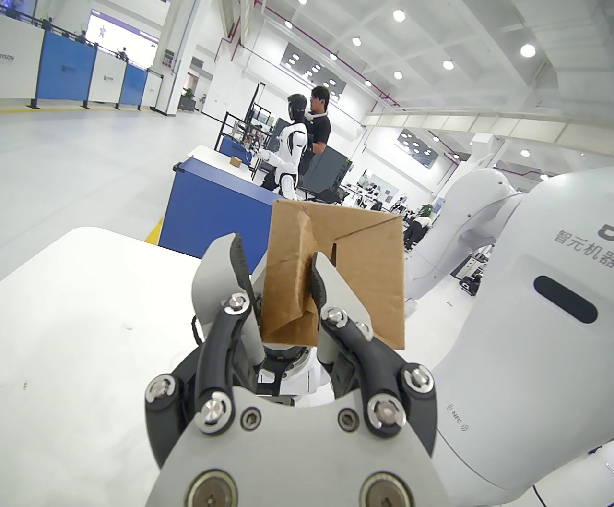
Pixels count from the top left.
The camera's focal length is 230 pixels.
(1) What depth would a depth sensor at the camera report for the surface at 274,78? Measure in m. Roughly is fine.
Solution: 6.6 m
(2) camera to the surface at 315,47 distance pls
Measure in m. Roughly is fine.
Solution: 6.3 m
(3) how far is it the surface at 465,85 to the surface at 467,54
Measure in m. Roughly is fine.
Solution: 1.0 m
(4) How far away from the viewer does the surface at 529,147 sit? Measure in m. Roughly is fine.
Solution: 5.0 m
